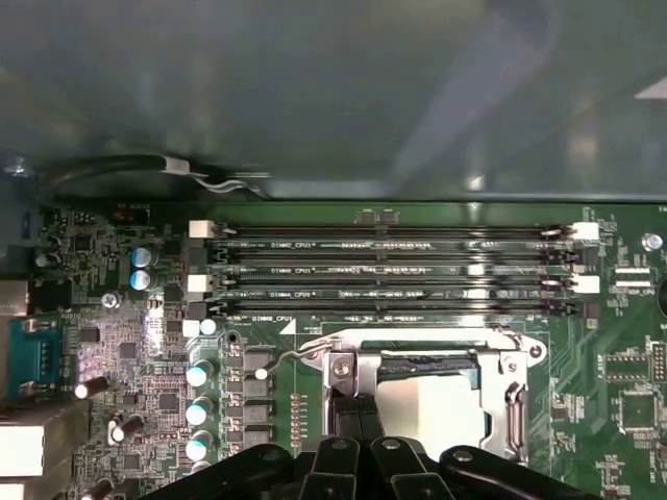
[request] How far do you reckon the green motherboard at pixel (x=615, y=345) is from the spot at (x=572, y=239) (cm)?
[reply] Approximately 5.4 centimetres
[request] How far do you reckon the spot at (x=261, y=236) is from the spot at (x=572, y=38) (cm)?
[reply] Approximately 13.0 centimetres
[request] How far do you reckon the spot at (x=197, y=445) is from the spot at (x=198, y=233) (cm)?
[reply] Approximately 8.2 centimetres
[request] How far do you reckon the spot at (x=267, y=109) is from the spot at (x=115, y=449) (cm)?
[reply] Approximately 15.5 centimetres
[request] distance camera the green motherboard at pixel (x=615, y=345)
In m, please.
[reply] Approximately 0.174 metres
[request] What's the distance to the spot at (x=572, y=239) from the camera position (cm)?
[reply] Approximately 16.0 centimetres
